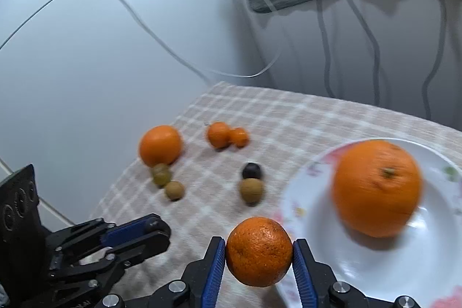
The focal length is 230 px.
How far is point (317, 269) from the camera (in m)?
0.09
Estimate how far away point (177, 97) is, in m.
0.44
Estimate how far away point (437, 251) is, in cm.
12.8
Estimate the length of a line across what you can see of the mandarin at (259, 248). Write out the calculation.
Real size: about 3.7 cm
Opposite edges: (259, 216), (259, 287)
Size in the image = 287 - 216 = 71 px
